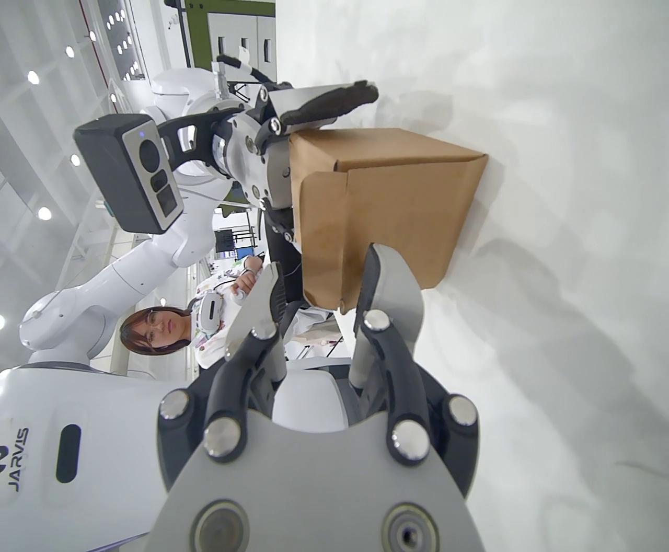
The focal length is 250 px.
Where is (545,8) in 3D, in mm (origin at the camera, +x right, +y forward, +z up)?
(80, 81, 94)

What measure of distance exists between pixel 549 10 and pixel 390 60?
111mm

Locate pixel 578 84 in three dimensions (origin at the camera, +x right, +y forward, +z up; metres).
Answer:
(0.087, 0.079, 0.062)

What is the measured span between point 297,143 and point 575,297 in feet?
0.481

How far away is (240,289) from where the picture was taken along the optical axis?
85.2 cm

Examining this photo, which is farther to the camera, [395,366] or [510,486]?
[510,486]

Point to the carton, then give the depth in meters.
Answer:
(382,208), 0.120 meters

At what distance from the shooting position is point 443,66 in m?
0.133

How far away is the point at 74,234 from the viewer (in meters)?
4.071

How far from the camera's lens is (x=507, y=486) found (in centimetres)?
14.0

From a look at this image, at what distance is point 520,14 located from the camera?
3.55 inches

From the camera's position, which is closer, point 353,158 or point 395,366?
point 395,366

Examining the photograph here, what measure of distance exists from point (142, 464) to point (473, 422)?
47.0 cm

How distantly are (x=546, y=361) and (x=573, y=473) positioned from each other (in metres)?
0.055

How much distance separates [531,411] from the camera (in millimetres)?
119

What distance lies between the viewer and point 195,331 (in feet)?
3.073

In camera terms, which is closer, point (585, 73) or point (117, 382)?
point (585, 73)

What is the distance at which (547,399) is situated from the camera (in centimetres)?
11.1
